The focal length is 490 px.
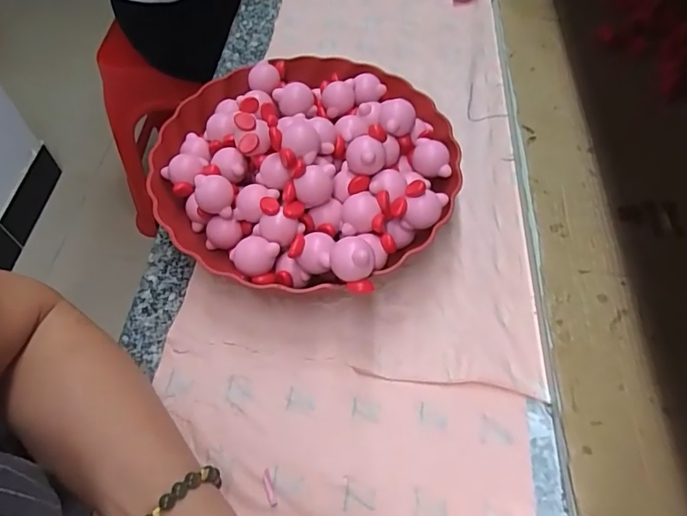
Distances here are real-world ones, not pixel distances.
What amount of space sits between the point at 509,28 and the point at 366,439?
47.2 cm

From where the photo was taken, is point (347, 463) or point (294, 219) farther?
point (294, 219)

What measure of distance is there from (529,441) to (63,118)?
1345mm

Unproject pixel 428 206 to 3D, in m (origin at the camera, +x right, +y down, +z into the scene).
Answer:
(0.062, -0.038, 0.365)

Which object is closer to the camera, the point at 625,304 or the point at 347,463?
the point at 347,463

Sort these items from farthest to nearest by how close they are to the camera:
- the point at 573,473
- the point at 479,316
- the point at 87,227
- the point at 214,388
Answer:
the point at 87,227, the point at 479,316, the point at 214,388, the point at 573,473

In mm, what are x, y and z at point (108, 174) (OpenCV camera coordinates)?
(-636, -226, 1283)

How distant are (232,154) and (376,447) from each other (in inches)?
9.42

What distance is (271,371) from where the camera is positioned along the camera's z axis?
13.86 inches

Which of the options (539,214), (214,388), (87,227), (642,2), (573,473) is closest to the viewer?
(573,473)

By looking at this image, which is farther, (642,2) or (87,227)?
(87,227)

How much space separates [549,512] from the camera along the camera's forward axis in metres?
0.31

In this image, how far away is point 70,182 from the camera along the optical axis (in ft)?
4.39

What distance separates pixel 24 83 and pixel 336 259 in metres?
1.35

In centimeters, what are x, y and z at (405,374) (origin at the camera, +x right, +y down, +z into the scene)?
(4.2, 8.0, 35.3)

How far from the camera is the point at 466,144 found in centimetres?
47.2

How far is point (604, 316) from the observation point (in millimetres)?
369

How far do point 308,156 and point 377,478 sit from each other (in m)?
0.22

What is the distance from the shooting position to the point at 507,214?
0.43m

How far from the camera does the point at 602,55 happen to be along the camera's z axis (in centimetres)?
52.8

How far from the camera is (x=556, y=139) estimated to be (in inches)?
18.28

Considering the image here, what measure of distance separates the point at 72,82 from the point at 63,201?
358 mm

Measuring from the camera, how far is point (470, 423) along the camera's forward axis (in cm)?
33.9
